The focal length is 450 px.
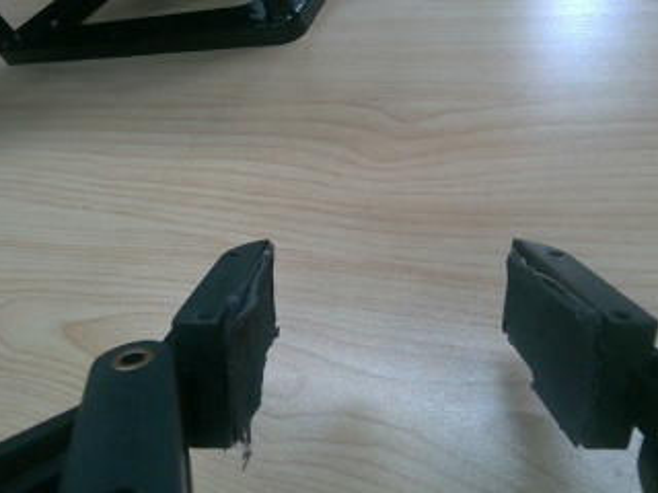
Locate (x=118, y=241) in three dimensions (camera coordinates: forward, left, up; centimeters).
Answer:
(19.7, 9.0, 0.2)

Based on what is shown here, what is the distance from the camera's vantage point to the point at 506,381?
0.387 feet

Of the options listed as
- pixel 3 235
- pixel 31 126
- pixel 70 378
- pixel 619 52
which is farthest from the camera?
pixel 31 126

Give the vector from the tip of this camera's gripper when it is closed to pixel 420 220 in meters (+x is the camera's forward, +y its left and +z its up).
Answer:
(0.047, -0.018, 0.016)

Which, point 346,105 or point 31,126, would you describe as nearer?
point 346,105

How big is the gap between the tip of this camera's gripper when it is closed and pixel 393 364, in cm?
3.4

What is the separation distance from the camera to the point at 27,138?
280 millimetres

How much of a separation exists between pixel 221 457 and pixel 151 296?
0.07 metres

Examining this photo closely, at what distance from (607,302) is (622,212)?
0.09 metres

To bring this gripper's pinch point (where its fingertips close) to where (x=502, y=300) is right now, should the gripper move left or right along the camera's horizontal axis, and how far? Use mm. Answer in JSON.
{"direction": "right", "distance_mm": 37}

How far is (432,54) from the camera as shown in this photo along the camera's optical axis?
8.57 inches

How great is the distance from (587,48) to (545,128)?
5.6cm

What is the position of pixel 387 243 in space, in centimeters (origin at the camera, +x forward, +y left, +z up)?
(15.6, -2.1, 0.1)

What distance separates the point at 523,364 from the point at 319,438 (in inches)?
2.34

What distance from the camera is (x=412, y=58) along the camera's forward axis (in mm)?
221

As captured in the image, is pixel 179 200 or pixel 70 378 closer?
pixel 70 378

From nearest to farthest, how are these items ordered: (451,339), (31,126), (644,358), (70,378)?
(644,358), (451,339), (70,378), (31,126)

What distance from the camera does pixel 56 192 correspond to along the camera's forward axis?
23.4 centimetres

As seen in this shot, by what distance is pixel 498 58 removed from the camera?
0.20 meters

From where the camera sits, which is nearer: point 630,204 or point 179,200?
point 630,204

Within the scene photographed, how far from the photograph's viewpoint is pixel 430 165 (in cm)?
17.3

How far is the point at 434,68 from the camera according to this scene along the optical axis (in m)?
0.21

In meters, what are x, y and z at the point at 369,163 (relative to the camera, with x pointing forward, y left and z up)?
(0.183, -0.017, 0.034)

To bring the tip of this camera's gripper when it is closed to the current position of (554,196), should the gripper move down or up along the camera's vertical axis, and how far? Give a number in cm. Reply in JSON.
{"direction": "up", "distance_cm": 2.4}

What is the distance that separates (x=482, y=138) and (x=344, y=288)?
83mm

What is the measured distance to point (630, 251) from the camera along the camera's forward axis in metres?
0.13

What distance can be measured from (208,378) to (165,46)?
28.8 centimetres
